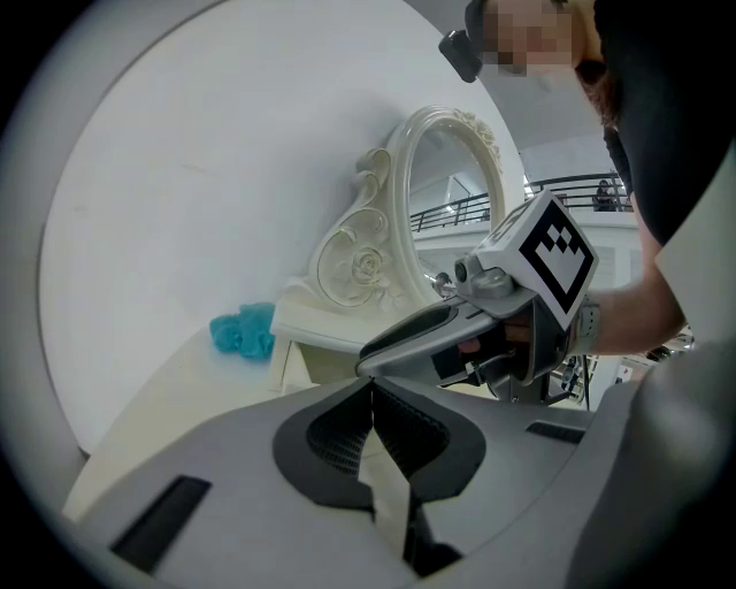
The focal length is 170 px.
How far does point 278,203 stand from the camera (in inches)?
10.33

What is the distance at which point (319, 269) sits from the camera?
26.9cm

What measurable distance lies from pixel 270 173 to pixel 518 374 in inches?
16.54

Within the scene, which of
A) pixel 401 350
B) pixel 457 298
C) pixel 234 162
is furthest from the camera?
pixel 234 162

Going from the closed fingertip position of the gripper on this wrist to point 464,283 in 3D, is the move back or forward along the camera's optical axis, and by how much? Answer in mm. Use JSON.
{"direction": "forward", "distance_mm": 34}

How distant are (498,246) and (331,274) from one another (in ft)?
0.784

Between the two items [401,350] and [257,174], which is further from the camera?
[257,174]

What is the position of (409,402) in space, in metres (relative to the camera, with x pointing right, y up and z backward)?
(0.018, -0.050, -0.072)

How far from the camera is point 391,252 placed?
0.332m

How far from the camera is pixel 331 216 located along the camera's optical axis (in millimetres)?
308

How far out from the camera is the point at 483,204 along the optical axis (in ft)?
1.829

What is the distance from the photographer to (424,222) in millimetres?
428

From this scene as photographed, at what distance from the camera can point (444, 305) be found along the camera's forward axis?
156 millimetres

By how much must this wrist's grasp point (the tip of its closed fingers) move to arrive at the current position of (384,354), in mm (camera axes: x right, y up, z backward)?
(2, 11, -8)

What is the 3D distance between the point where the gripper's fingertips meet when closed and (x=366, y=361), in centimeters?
1.6

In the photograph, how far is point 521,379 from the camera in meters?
0.094

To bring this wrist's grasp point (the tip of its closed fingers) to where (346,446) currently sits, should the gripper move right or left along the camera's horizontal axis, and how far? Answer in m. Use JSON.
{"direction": "left", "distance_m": 0.021}

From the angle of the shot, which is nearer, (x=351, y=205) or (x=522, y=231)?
(x=522, y=231)

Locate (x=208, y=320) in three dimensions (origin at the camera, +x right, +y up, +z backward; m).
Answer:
(-0.275, -0.045, -0.231)

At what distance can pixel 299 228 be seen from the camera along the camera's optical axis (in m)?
0.286

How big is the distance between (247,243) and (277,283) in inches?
3.37

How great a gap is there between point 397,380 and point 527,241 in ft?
0.362

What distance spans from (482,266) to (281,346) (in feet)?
0.687

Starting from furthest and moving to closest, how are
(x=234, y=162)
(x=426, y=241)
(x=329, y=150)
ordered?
(x=426, y=241) → (x=329, y=150) → (x=234, y=162)

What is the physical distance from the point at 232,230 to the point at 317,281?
170mm

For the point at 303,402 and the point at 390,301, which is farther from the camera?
the point at 390,301

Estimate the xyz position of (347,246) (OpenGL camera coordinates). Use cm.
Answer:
(-3.8, 8.1, -28.9)
